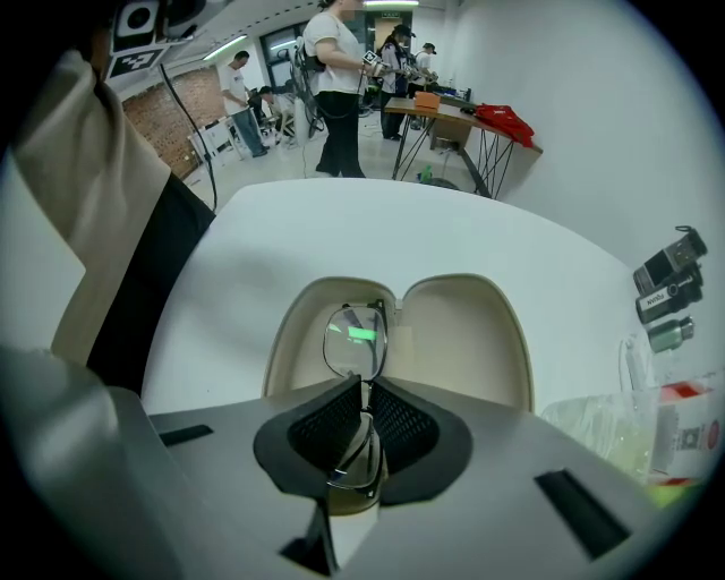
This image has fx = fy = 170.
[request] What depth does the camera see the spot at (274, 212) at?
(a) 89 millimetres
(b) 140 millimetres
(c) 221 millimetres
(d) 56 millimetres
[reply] c
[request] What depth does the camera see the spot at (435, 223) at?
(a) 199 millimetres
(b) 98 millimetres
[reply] a
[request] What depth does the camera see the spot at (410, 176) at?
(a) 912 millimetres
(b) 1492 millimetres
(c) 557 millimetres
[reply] b
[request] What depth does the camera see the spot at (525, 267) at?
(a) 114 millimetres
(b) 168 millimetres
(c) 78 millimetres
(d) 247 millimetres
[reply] b
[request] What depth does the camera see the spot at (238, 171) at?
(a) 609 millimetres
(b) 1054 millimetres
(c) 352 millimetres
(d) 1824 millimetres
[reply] d
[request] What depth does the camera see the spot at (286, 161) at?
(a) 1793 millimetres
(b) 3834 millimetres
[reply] a
